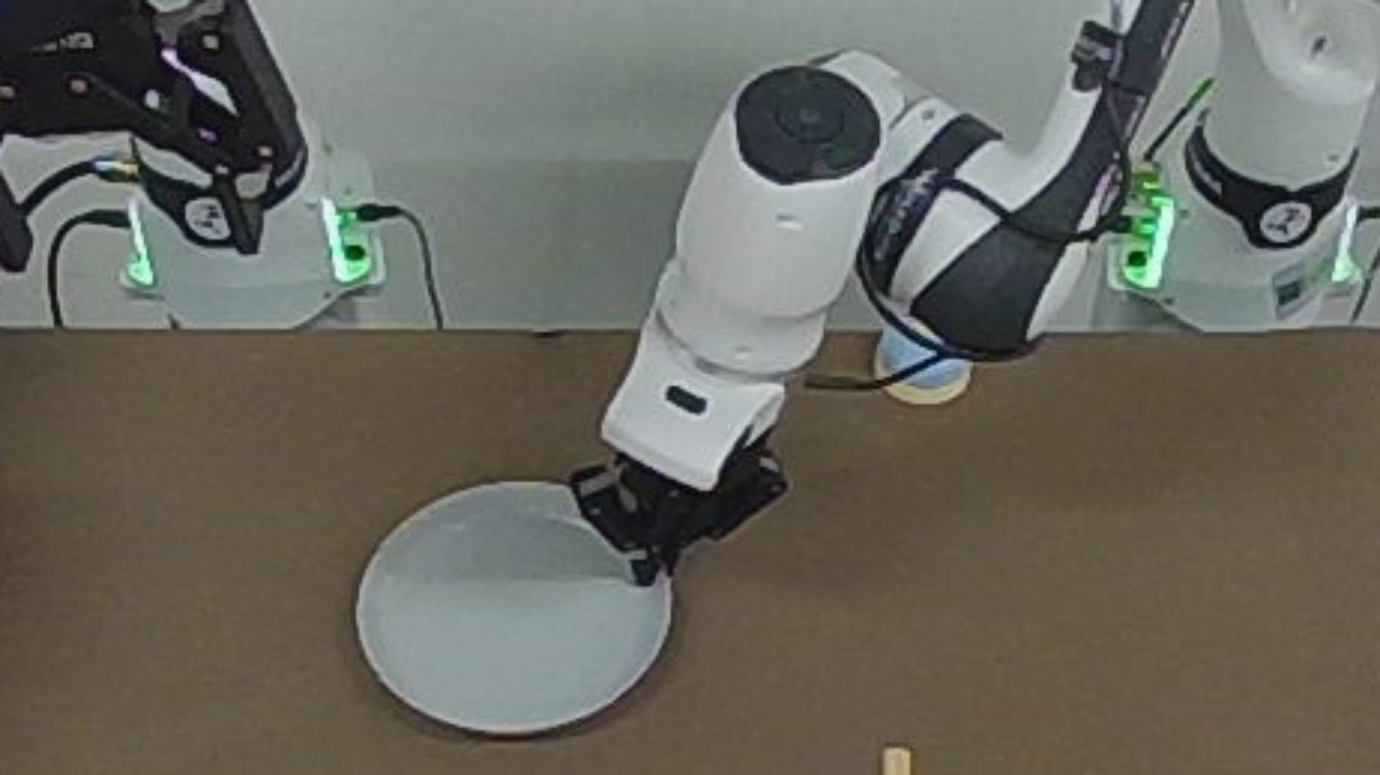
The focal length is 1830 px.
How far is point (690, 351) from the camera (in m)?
0.922
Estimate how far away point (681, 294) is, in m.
0.910
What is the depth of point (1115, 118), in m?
0.881
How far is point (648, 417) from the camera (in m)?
0.928
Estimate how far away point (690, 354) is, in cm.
92.6
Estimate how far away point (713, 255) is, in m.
0.866
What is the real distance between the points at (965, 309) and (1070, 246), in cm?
6.2
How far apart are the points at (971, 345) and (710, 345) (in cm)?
13.3
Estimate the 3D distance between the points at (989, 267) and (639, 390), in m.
0.186
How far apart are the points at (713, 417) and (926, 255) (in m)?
0.133
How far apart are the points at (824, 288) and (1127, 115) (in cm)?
16.9
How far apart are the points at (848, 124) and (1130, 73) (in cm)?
14.1
